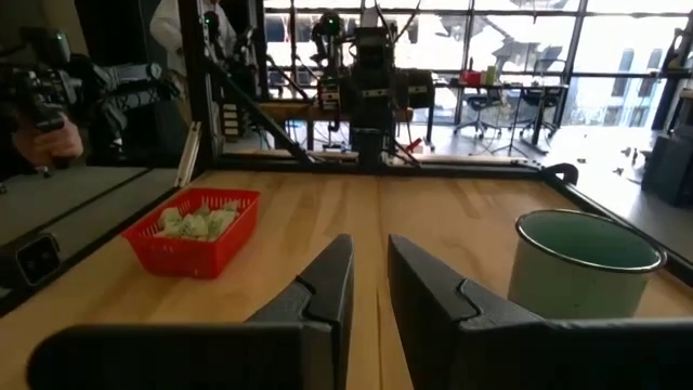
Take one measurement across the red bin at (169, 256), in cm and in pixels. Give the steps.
Physical size ≈ 13.7 cm
Edges: (130, 227), (249, 236)
Size in pixels = √((249 - 130)² + (236 - 227)²) = 119 px
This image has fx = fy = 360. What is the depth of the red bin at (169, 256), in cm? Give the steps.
Depth = focal length · physical size / size in pixels = 360 · 13.7 / 119 = 41.4 cm
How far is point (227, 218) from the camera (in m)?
0.421
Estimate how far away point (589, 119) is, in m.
3.904
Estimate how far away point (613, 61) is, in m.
3.716
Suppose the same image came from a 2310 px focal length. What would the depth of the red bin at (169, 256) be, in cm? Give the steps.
Depth = focal length · physical size / size in pixels = 2310 · 13.7 / 119 = 265.9 cm
